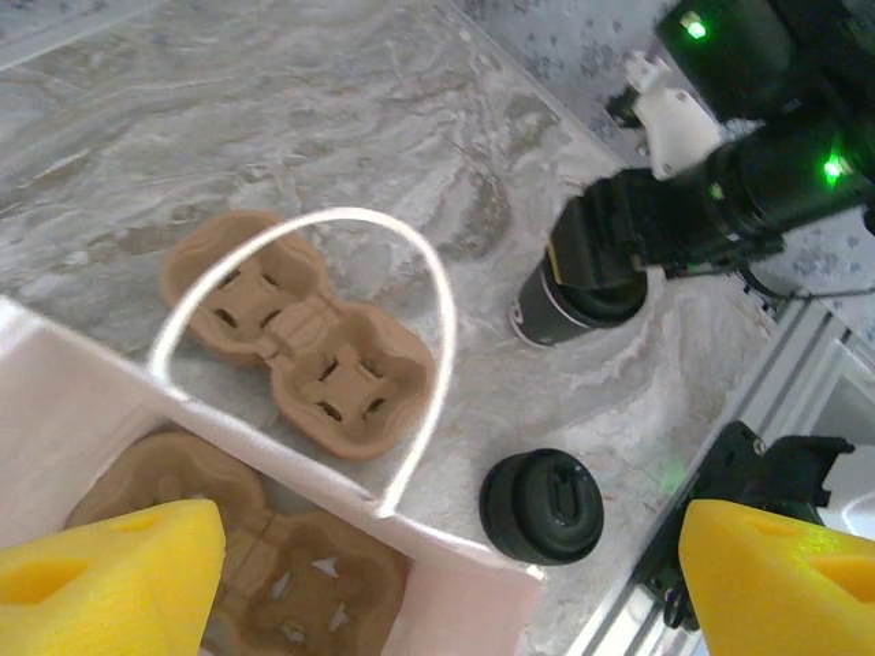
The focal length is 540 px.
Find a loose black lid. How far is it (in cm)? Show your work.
Location: (542, 506)
Edges: (479, 507), (603, 507)
Apparent span = 603 - 479 = 124 px
True span: about 10.0 cm
Distance from the camera = focal length * true span / apparent span = 540 * 10.0 / 124 = 43.5 cm
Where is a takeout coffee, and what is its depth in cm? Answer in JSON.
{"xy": [553, 312], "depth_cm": 42.8}
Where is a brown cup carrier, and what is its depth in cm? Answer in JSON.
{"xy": [274, 574], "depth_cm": 36.9}
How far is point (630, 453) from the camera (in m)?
0.51
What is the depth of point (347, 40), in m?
0.59
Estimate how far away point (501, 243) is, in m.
0.55
